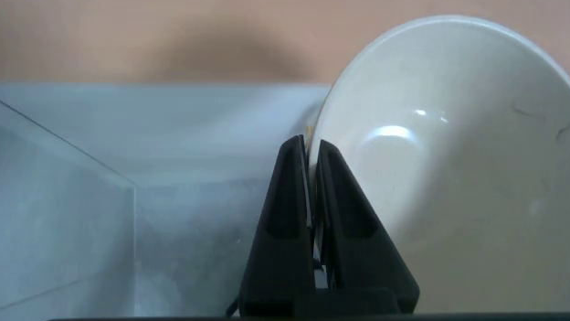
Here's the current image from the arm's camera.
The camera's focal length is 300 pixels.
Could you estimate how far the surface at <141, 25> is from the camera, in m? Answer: It's about 0.260 m away.
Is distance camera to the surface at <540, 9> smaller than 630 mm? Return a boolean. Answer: True
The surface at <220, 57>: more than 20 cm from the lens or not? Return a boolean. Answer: True
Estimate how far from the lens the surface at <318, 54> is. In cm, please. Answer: Roughly 28.8 cm.
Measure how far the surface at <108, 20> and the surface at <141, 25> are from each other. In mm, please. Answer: Straight line: 26 mm.
